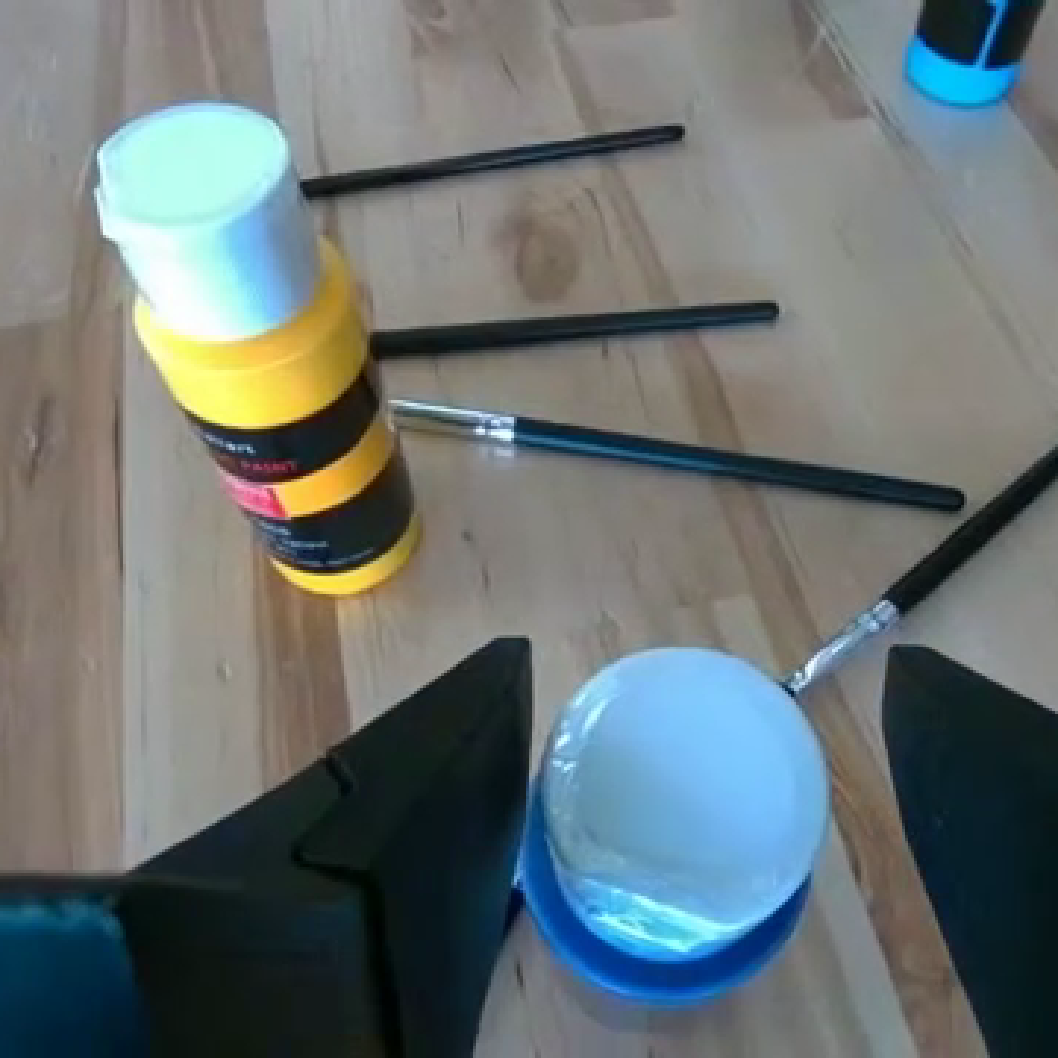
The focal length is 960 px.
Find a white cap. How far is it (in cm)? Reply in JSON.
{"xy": [204, 218], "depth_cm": 12.2}
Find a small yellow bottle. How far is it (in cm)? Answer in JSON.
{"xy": [251, 324], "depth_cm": 13.6}
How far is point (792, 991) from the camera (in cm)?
16.8
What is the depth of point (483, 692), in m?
0.090
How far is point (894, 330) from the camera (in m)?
0.246
